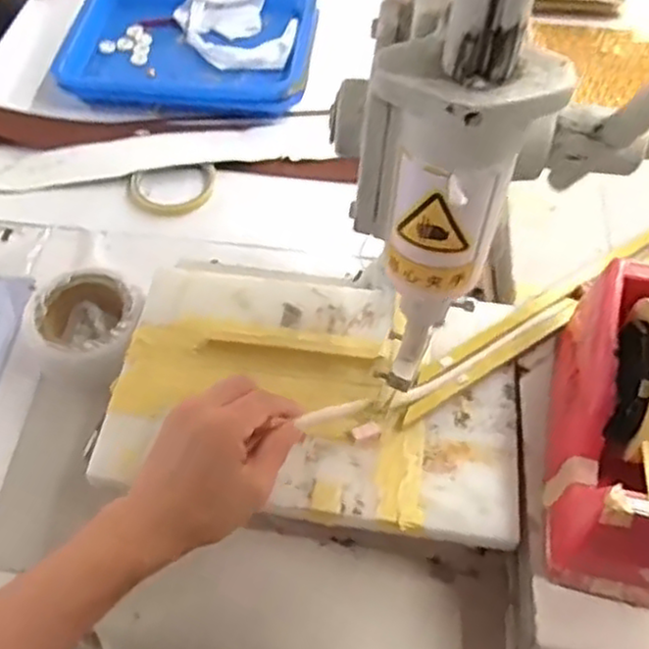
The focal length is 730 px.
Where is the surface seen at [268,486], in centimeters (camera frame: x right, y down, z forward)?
(-3.8, 10.5, 46.1)

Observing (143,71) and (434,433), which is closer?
(434,433)

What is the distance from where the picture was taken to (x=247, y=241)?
2.324 feet

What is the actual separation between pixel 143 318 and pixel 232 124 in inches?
11.83

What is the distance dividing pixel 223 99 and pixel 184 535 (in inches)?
20.76

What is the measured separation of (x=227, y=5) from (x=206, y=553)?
65.0cm

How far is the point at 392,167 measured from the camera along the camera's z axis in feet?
1.24

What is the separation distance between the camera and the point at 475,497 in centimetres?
49.7

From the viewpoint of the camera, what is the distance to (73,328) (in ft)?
2.03

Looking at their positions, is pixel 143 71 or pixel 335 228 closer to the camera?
pixel 335 228

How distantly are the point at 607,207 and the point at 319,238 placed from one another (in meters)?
0.26

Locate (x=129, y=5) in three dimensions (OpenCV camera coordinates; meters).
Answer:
(-0.238, -0.383, 0.873)

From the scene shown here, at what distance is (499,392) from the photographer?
0.55 metres

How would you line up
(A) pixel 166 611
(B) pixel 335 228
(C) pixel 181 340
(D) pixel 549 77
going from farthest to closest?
(B) pixel 335 228, (C) pixel 181 340, (A) pixel 166 611, (D) pixel 549 77

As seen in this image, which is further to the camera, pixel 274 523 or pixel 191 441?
pixel 274 523

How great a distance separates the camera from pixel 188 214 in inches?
28.56

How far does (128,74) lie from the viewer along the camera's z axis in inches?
32.33

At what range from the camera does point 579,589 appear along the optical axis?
45.5 cm

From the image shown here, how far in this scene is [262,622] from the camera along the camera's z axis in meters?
0.50

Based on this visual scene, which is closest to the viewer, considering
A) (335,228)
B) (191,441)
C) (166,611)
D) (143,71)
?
(191,441)

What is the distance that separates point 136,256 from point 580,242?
395 mm

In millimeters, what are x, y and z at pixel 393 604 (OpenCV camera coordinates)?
(47, 197, 510)

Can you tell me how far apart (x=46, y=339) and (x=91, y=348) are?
3.7cm
